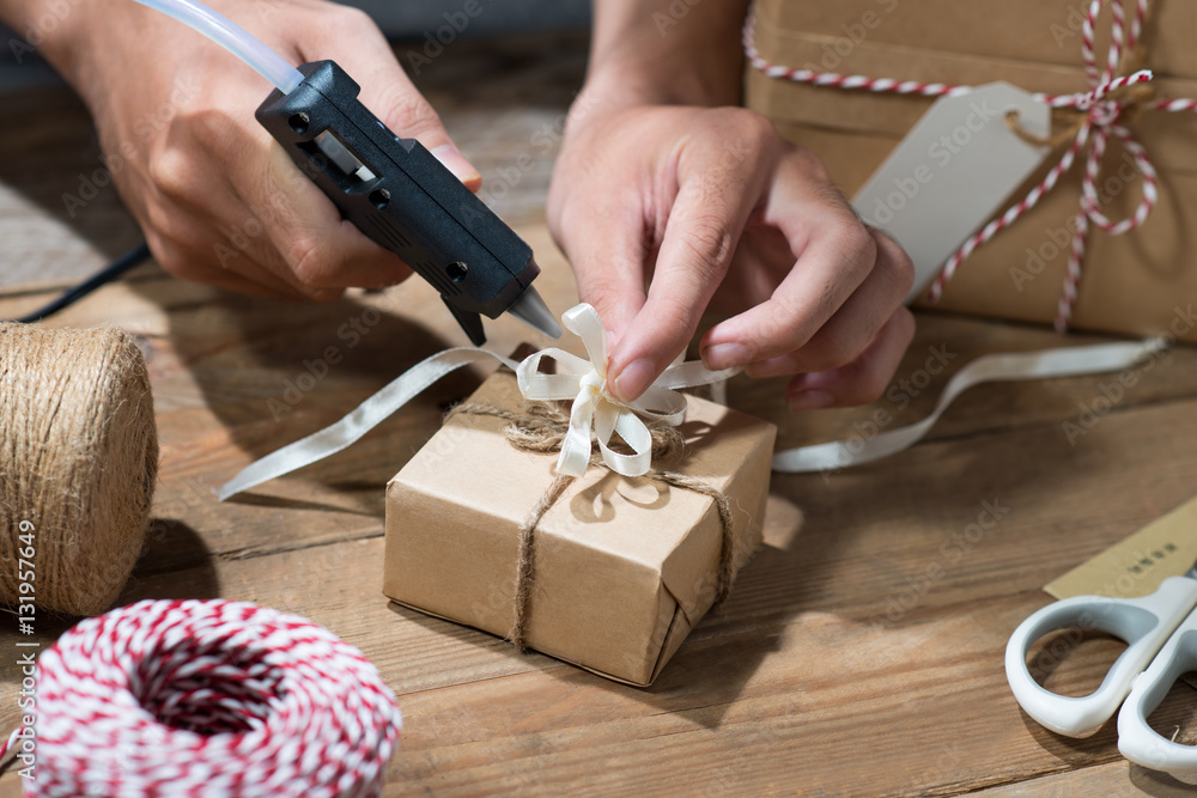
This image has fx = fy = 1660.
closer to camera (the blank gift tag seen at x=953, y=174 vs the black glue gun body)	the black glue gun body
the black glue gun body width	1.3 inches
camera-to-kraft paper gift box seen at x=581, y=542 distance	19.5 inches
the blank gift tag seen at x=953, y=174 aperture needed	1.9 inches
